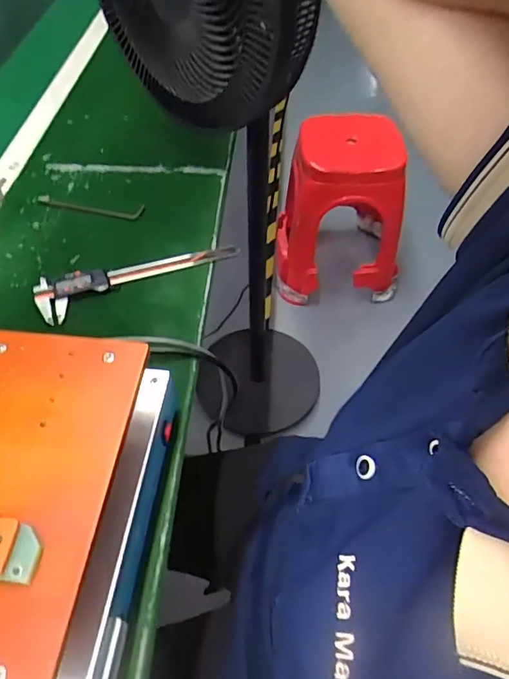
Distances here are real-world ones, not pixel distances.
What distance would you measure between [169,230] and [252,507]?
0.353 metres

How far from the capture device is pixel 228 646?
535 mm

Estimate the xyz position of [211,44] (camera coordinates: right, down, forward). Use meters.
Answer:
(-0.050, -0.339, 0.567)

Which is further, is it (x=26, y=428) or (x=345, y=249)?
(x=345, y=249)

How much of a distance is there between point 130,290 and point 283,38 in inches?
12.39

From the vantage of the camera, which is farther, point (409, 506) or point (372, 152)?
point (372, 152)

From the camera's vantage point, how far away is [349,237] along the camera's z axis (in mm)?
1660

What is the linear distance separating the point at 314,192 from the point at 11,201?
0.751 m

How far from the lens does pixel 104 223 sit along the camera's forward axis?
632 millimetres

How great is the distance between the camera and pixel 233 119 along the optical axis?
612mm

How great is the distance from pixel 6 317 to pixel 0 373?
199mm

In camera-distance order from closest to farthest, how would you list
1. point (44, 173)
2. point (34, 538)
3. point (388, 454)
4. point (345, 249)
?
point (388, 454) → point (34, 538) → point (44, 173) → point (345, 249)

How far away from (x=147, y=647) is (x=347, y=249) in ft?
4.714

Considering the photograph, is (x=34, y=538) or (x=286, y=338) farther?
(x=286, y=338)

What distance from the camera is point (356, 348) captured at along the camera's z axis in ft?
4.424

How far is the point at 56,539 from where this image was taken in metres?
0.293

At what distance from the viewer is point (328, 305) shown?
1.508 meters

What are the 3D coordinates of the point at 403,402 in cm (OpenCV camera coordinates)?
(8.0, 3.4, 26.4)

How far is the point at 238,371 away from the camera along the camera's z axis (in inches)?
51.66

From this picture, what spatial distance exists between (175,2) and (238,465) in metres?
0.548

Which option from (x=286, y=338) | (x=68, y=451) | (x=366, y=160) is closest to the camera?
(x=68, y=451)

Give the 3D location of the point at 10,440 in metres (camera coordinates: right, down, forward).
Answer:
(-0.163, 0.068, 0.330)

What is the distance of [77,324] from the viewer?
536 mm
